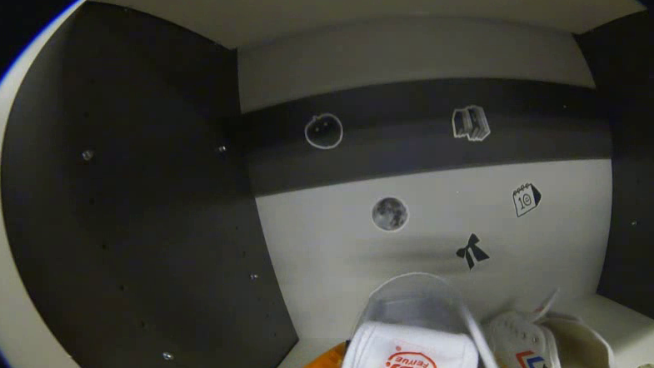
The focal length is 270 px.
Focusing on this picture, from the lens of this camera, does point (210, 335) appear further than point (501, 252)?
No

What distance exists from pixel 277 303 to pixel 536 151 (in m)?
0.381

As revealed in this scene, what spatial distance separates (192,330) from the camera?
0.169m

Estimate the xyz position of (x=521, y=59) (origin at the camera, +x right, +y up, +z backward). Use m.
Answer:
(0.214, 0.185, -0.221)

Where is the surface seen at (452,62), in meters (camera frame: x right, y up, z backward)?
(0.127, 0.158, -0.242)

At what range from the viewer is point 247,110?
29.5 cm

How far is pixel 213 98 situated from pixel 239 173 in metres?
0.105

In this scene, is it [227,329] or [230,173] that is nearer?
[227,329]

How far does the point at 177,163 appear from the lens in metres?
0.207

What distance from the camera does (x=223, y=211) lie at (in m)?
0.262

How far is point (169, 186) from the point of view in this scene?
0.638ft

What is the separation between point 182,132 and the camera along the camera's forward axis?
0.712ft

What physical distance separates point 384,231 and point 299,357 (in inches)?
8.65

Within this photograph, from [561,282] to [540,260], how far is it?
0.218ft

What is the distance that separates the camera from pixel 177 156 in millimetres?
208

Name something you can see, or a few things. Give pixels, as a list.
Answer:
- white canvas shoe [411,362]

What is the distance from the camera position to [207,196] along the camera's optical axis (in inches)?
9.51
